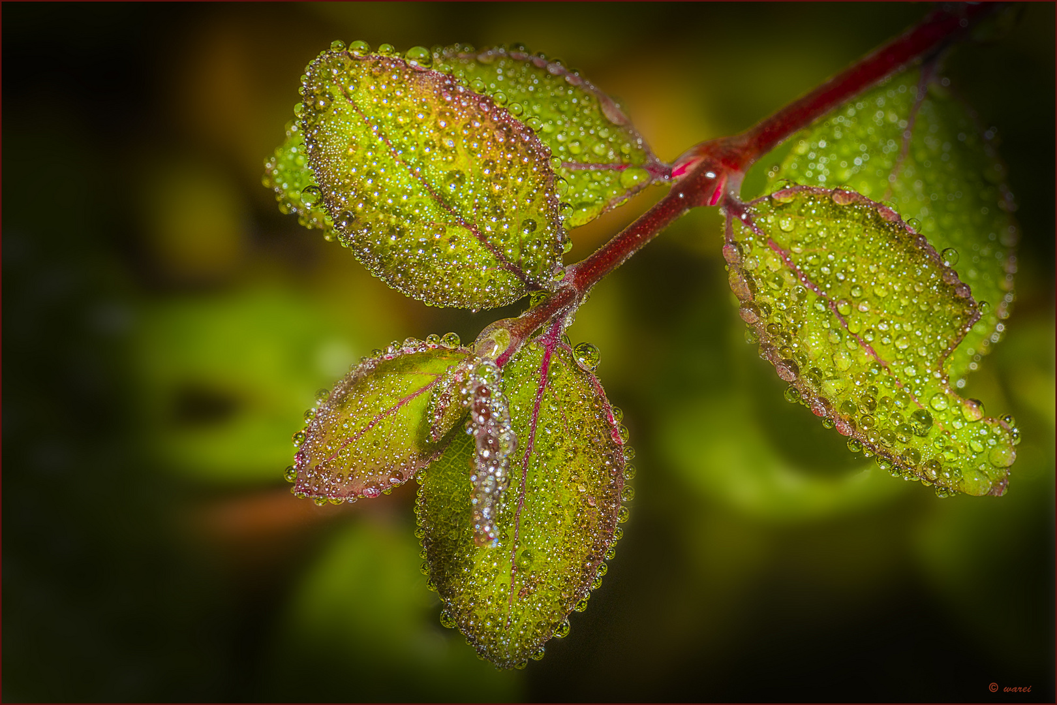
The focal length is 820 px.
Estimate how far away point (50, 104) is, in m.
0.057
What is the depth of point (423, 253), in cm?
4.1
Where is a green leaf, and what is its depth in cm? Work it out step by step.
Position in the image: (530, 510)
Edge pixels: (485, 657), (571, 352)
Apparent span = sqrt((571 - 485)^2 + (657 - 352)^2) = 317 px
Actual span ≈ 1.6 cm
Depth = focal length * actual span / apparent span = 820 * 1.6 / 317 = 4.1 cm
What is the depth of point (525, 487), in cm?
4.1
